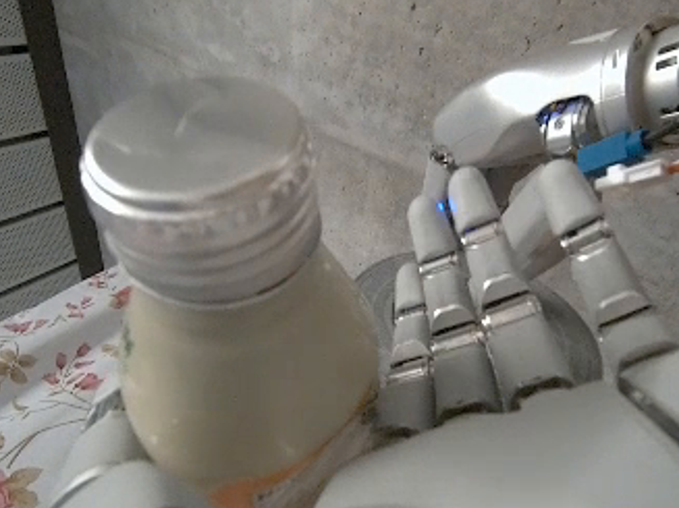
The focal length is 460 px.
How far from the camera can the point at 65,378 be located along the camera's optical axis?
23.15 inches

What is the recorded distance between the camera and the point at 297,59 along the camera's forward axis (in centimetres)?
86.8

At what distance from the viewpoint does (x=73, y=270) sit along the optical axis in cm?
153.3

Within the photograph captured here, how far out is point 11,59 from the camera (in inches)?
46.87

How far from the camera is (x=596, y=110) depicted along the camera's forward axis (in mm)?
189

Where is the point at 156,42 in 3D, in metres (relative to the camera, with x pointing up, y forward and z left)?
(0.418, 1.066, 0.395)

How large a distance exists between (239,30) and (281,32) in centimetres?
10.2

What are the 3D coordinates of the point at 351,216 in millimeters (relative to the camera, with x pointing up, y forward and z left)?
(64, 923, -26)

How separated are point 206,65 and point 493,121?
903 mm

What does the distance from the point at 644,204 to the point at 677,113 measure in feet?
1.765

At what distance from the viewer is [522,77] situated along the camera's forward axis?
0.694 feet

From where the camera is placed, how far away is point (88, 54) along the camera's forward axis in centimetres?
122.1

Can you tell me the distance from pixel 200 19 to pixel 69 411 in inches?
28.77

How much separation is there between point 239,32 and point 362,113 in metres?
0.293

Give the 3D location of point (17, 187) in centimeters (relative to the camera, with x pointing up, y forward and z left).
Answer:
(15.8, 130.7, 86.7)

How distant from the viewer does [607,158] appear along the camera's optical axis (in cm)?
17.3

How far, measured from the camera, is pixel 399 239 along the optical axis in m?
0.875
